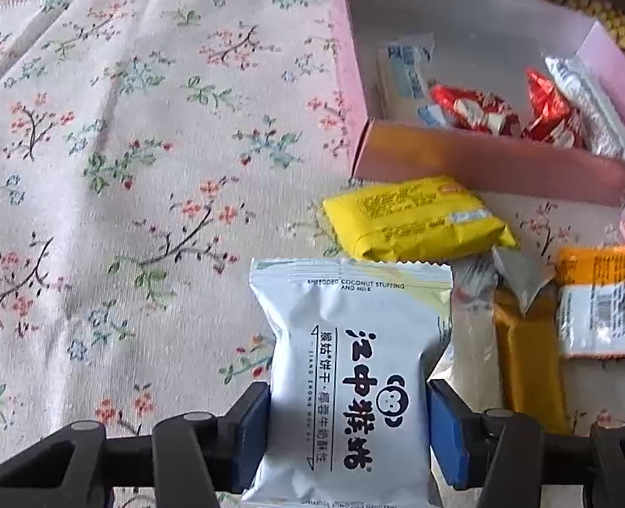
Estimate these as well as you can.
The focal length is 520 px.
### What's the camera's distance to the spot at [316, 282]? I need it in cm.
14.2

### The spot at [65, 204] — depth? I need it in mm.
246

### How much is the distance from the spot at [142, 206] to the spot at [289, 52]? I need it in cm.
15.9

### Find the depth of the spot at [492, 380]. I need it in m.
0.204

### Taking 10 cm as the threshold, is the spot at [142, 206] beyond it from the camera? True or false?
true

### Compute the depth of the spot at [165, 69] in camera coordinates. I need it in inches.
12.3

